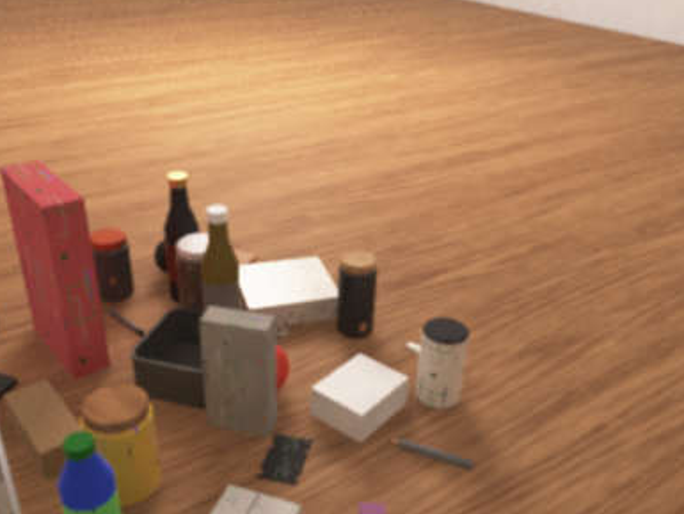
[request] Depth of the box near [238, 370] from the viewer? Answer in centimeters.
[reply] 93.3 cm
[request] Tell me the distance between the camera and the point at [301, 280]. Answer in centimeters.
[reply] 127.2 cm
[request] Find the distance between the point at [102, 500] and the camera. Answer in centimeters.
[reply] 72.5 cm
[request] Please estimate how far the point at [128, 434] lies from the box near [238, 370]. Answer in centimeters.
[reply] 17.4 cm
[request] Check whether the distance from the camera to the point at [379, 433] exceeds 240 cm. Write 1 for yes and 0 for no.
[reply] 0
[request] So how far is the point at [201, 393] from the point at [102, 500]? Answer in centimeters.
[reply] 29.5 cm
